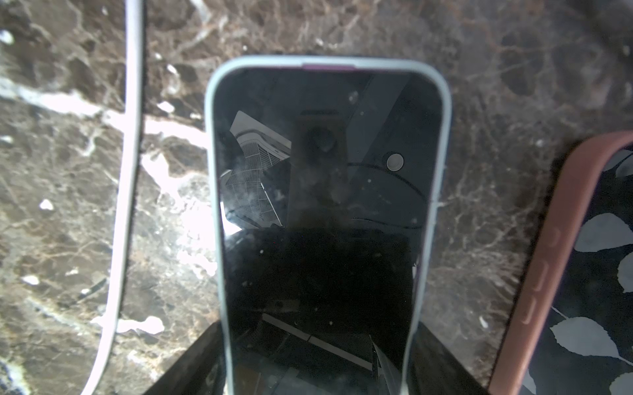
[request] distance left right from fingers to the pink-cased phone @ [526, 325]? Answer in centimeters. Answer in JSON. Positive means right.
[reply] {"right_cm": 8.4}
